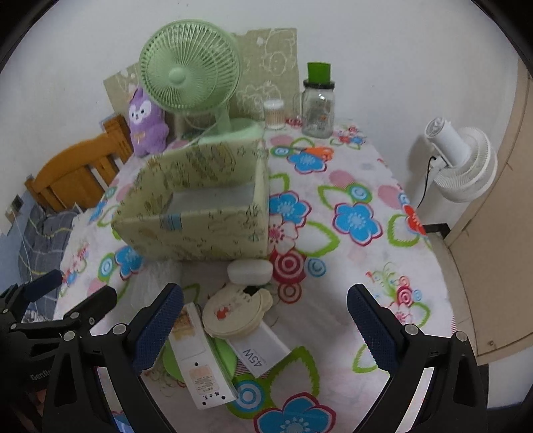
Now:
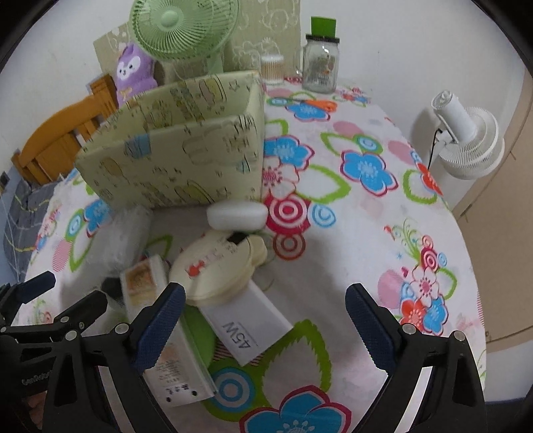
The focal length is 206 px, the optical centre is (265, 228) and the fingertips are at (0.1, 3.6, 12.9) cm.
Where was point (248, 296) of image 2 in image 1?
[260, 331]
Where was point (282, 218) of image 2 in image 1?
[284, 271]
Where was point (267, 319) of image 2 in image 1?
[273, 346]
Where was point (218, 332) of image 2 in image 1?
[239, 356]
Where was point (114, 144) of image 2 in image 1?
[151, 219]
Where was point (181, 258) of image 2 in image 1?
[209, 304]
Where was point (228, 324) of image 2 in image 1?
[246, 350]
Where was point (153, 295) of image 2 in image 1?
[191, 331]
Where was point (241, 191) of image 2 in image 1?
[252, 253]
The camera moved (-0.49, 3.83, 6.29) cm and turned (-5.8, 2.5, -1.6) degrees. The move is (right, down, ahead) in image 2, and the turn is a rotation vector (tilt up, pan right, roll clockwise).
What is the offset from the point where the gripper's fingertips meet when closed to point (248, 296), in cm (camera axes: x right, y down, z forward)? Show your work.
Match in image 1: (260, 331)
Lens distortion: too large to triangulate
Depth ≈ 13.8 cm
Right of the camera ≈ -1.2 cm
Down from the camera ≈ 4.8 cm
From the fingertips = (right, down, depth) − fingertips = (-1.2, 4.8, 13.8) − (0.1, 3.6, 12.9) = (-1.3, 1.2, 0.9) cm
Would the fingertips close on that exact spot? maybe
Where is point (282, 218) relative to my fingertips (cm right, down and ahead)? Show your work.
Match in image 1: (284, 271)
Lens distortion: small
Corrected for the turn = (284, 271) rotated by (5.8, -2.5, 1.6) degrees = (274, 250)
Disparity in y = 250 − 218 = 32 px
Pixels from centre = 250 − 228 = 22 px
Depth = (focal length × move down − pixels from centre × move ahead) ÷ disparity = (206 × 3.83 − 22 × 6.29) ÷ 32 = (788.98 − 138.38) ÷ 32 = 650.6 ÷ 32 = 20.3 cm
Right of the camera = (x − centre x) × depth ÷ focal length = (282 − 265) × 20.3 ÷ 206 = 1.7 cm
Down from the camera = (y − centre y) × depth ÷ focal length = (218 − 228) × 20.3 ÷ 206 = -1.0 cm
From the fingertips = (right, down, depth) − fingertips = (1.7, -1.0, 20.3) − (0.1, 3.6, 12.9) = (1.6, -4.6, 7.4) cm
Would the fingertips close on that exact spot? no
